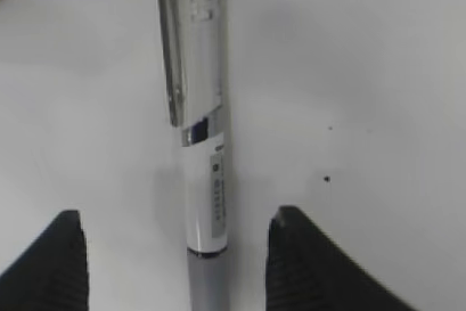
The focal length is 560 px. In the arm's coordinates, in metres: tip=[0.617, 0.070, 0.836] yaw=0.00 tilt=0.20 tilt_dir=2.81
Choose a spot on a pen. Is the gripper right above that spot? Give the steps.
Pen: pixel (190, 8)
Going straight down, the gripper lands at: (193, 161)
Gap right in the picture ~ -0.002 m
Gap up in the picture ~ 0.041 m
Picture right, in the arm's axes = (cos(yaw), sin(yaw)) = (cos(0.00), sin(0.00)) = (1.000, 0.000)
Picture up, in the arm's axes = (-sin(yaw), cos(yaw)) = (0.000, 1.000)
Move = gap right * picture right + gap up * picture up = -0.002 * (1.000, 0.000) + 0.041 * (0.000, 1.000) = (-0.002, 0.041) m
New position = tip + move = (0.617, 0.070) + (-0.002, 0.041) = (0.615, 0.111) m
Distance to move = sqrt((-0.002)**2 + 0.041**2) = 0.041 m
Lined up (within 0.02 m)? 0.041 >= 0.02, so no
